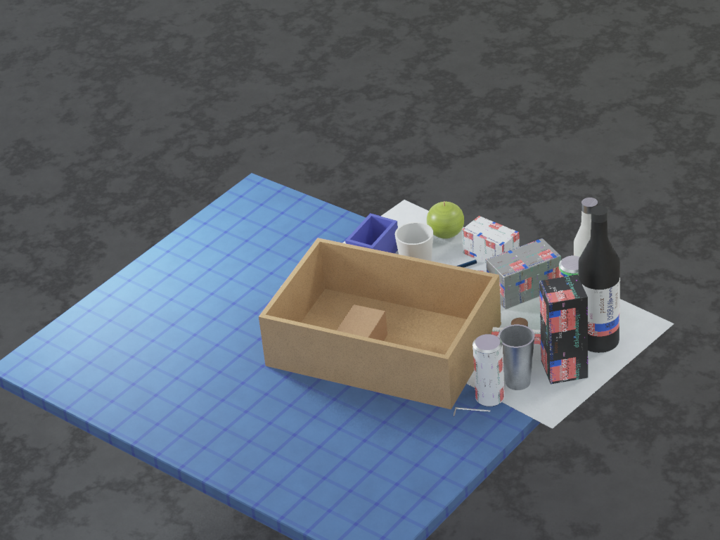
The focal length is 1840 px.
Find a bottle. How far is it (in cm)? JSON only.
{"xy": [601, 285], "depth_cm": 335.0}
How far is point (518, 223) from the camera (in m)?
4.885
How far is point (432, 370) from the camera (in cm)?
331.2
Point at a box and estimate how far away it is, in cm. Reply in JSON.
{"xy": [564, 328], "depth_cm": 331.2}
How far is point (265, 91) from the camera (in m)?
5.520
